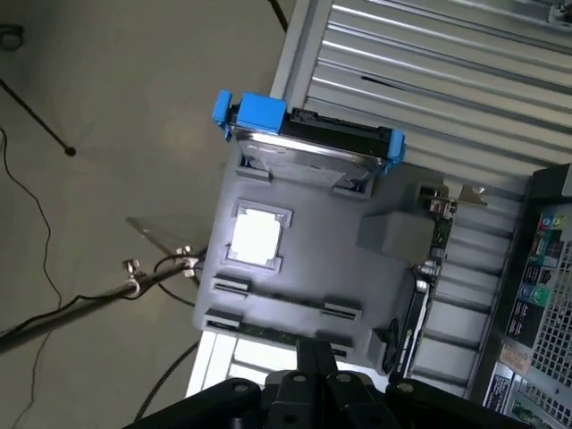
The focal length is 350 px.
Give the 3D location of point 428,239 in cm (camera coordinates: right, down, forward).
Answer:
(8.8, 1.3, 21.5)

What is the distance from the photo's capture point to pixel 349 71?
0.368 metres

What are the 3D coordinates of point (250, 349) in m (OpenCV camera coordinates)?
(-0.036, 0.135, 0.362)

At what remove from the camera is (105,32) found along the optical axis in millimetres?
1263

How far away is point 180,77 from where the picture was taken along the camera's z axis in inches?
49.09

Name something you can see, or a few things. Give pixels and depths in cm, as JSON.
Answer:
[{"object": "slatted table", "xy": [429, 62], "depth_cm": 36.5}, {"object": "grey tray", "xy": [312, 259], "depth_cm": 35.4}]

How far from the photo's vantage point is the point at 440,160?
0.362 m

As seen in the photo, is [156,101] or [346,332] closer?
[346,332]

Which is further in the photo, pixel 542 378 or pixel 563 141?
pixel 563 141

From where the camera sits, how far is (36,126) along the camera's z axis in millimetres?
1255

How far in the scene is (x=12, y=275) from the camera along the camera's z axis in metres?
1.239

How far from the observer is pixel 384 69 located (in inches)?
14.40

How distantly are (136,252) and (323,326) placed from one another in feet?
3.406

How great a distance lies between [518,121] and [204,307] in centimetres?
37.4

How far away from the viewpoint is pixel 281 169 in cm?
29.2

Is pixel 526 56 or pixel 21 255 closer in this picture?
pixel 526 56

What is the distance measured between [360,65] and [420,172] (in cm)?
12.8

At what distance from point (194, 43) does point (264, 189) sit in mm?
1119
